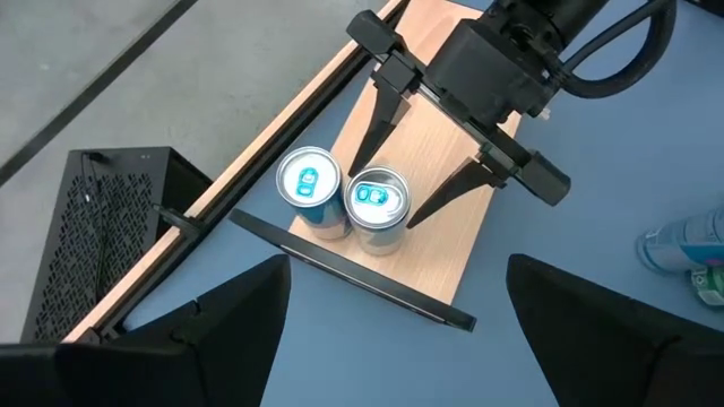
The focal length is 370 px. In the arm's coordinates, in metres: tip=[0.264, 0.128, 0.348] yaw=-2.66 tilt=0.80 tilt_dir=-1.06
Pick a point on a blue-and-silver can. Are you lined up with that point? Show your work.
Blue-and-silver can: at (680, 247)
Where the gripper would land if lowered straight down: (384, 355)
Gap right in the picture: about 0.308 m
Gap up in the picture: about 0.097 m
Picture right, in the arm's axes = (cos(yaw), sin(yaw)) = (cos(-2.66), sin(-2.66)) = (-0.886, -0.463)
Picture up, in the arm's axes = (-sin(yaw), cos(yaw)) = (0.463, -0.886)
Move = gap right * picture right + gap up * picture up = 0.308 * (-0.886, -0.463) + 0.097 * (0.463, -0.886) = (-0.228, -0.229) m
New position = tip + move = (0.264, 0.128) + (-0.228, -0.229) = (0.036, -0.101) m
Length of the move = sqrt((-0.228)^2 + (-0.229)^2) = 0.323 m
Lined up (within 0.02 m)? 0.323 >= 0.02, so no
